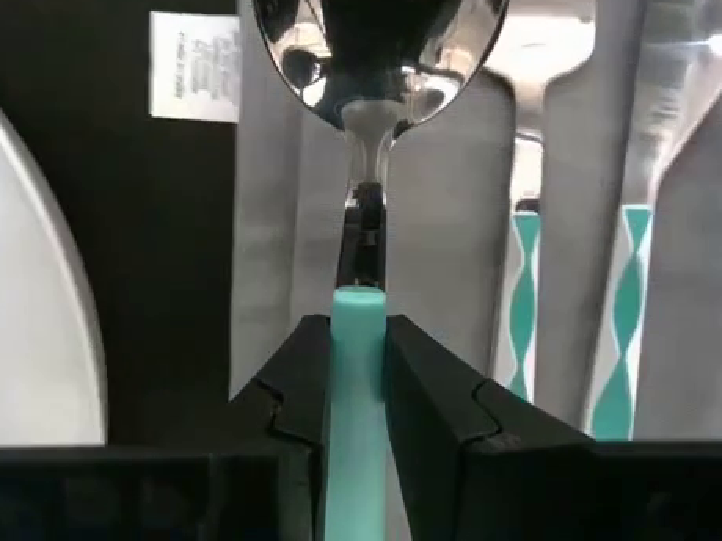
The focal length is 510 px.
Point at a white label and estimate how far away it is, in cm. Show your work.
Location: (192, 58)
Endpoints: (193, 119), (195, 14)
Apparent size = sqrt((195 - 193)**2 + (119 - 14)**2) = 105 px
Real size ~ 2.5 cm
Depth = focal length * real size / apparent size = 510 * 2.5 / 105 = 12.1 cm
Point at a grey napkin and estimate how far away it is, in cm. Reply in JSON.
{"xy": [448, 212], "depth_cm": 12.1}
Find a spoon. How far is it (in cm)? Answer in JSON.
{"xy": [377, 39], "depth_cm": 9.5}
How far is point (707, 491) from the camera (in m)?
0.035
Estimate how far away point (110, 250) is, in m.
0.138
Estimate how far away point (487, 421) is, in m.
0.065
